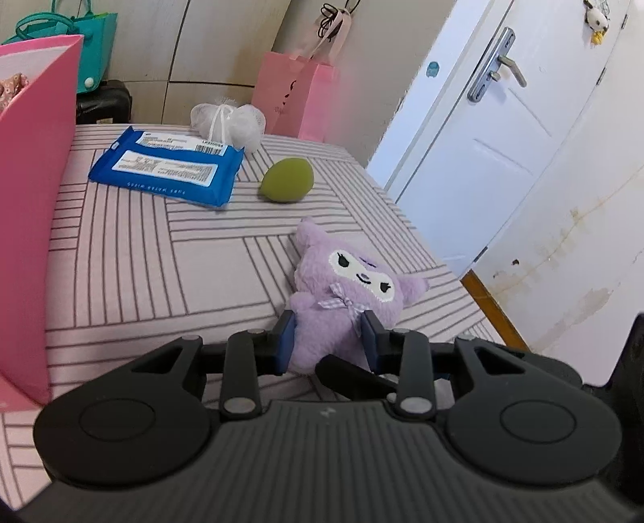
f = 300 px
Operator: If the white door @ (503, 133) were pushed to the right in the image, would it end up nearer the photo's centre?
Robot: no
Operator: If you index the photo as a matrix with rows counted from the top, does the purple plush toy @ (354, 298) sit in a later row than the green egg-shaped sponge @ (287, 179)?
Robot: yes
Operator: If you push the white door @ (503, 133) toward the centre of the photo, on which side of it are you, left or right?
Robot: right
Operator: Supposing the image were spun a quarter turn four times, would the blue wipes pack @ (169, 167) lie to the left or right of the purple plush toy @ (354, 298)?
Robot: left
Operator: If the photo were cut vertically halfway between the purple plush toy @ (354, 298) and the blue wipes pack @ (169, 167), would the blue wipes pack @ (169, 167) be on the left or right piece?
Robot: left
